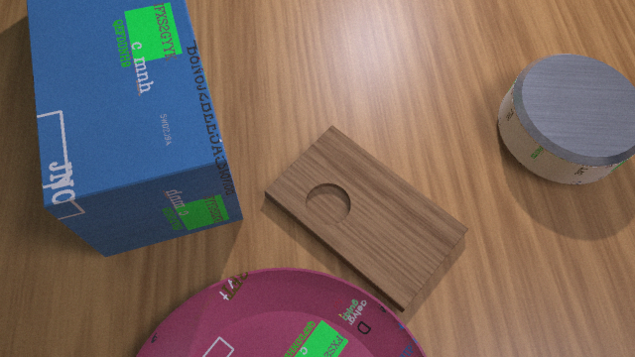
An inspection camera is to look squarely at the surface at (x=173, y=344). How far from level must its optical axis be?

60°

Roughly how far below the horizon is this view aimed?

64°

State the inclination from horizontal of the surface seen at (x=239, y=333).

0°

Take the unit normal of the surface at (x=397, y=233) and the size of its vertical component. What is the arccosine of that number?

0°

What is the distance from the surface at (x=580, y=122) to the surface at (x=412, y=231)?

12.4 centimeters

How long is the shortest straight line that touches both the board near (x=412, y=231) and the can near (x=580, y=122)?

6.3 centimeters

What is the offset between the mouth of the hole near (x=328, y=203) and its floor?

0.5 centimeters

